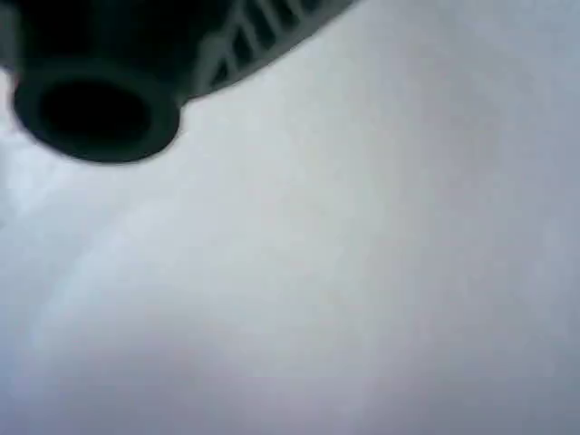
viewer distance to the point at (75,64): 0.168 metres.
